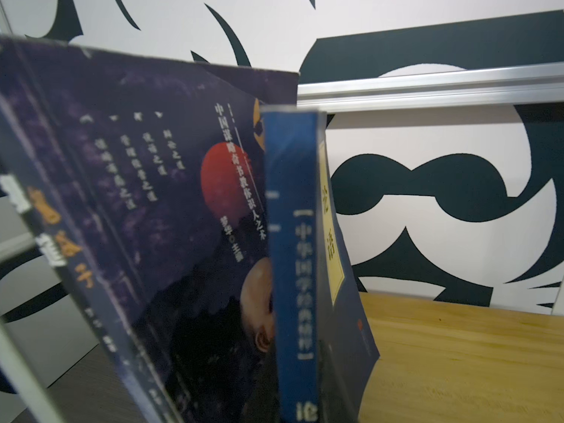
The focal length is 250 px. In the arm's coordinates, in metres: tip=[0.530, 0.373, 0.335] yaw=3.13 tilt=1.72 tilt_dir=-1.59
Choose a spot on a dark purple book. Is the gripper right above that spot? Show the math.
Dark purple book: pixel (140, 214)
Where the gripper would land: below the image
Offset right in the image ≈ -0.051 m
Offset up in the image ≈ 0.006 m
Image right, in the arm's axes = (cos(yaw), sin(yaw)) = (cos(3.13), sin(3.13)) = (-1.000, 0.012)
Image up, in the arm's axes = (-sin(yaw), cos(yaw)) = (-0.012, -1.000)
Move = offset right · image right + offset up · image up = -0.051 · (-1.000, 0.012) + 0.006 · (-0.012, -1.000) = (0.051, -0.007) m
Target = tip + move = (0.530, 0.373) + (0.051, -0.007) = (0.581, 0.366) m
Distance to move = √(0.051² + (-0.007)²) = 0.051 m
Lined up (within 0.02 m)? 0.051 ≥ 0.02, so no
